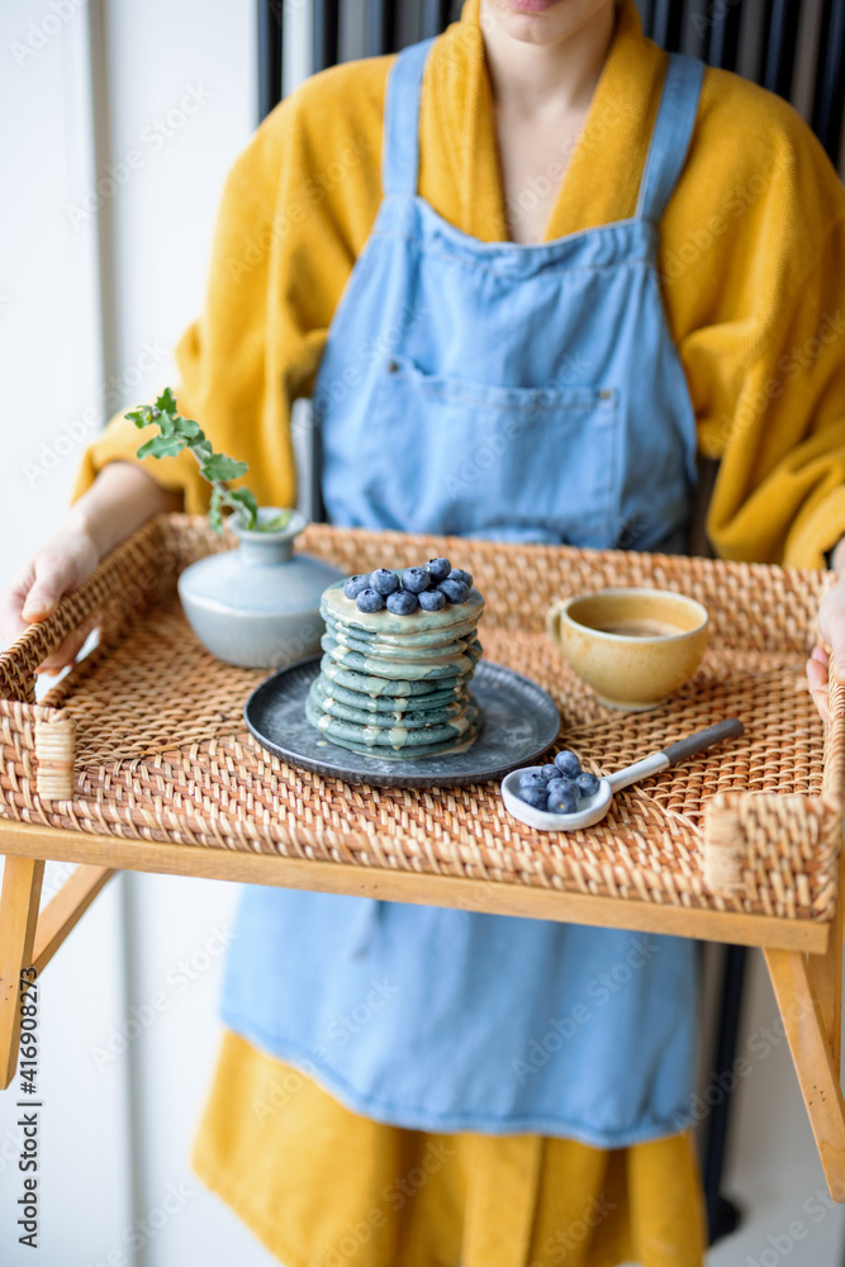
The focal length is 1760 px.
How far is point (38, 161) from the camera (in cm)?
155.8
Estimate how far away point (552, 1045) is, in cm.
139.9
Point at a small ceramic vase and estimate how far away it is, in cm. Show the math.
Location: (259, 598)
Edges: (203, 645), (311, 555)
Size in the image = sqrt((311 - 203)^2 + (645 - 555)^2) = 141 px
Actual size ≈ 9.7 cm
Distance = focal length * actual size / size in the image = 1760 * 9.7 / 141 = 121.1 cm
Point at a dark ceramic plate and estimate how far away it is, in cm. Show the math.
Location: (479, 763)
Edges: (251, 730), (555, 732)
Size in the image = sqrt((555 - 251)^2 + (732 - 730)^2) = 304 px
Actual size ≈ 19.5 cm
Distance = focal length * actual size / size in the image = 1760 * 19.5 / 304 = 112.9 cm
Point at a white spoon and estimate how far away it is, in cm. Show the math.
Location: (613, 781)
Edges: (514, 816), (743, 730)
Size in the image = sqrt((743 - 514)^2 + (816 - 730)^2) = 245 px
Actual size ≈ 14.8 cm
Distance = focal length * actual size / size in the image = 1760 * 14.8 / 245 = 106.3 cm
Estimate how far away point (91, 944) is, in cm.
182.9
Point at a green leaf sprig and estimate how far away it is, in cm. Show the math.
Location: (207, 461)
Edges: (145, 404), (279, 531)
Size in the image = sqrt((279 - 145)^2 + (531 - 404)^2) = 185 px
Actual size ≈ 12.9 cm
Distance = focal length * actual size / size in the image = 1760 * 12.9 / 185 = 122.7 cm
